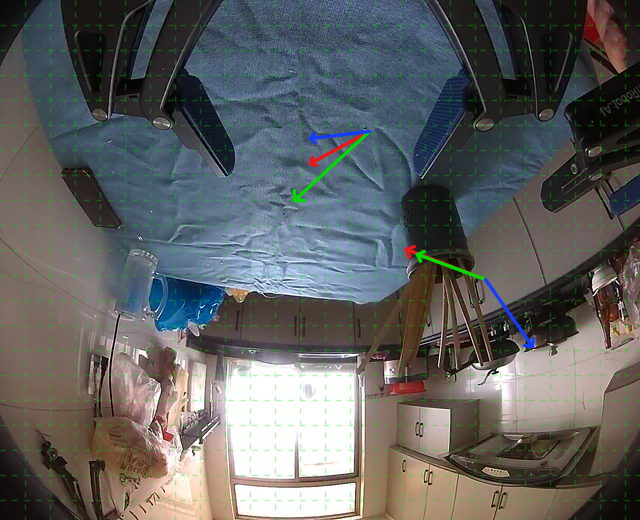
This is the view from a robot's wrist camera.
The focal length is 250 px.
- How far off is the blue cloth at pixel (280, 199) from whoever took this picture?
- 12.0 inches
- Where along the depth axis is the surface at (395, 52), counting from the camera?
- 5.5 inches
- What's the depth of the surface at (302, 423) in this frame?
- 65.4 inches
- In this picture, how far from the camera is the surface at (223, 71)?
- 6.1 inches
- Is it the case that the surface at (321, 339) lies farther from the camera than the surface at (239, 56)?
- Yes
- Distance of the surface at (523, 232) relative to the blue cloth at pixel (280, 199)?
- 37.7 inches
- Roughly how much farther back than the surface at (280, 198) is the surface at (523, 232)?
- 17.3 inches
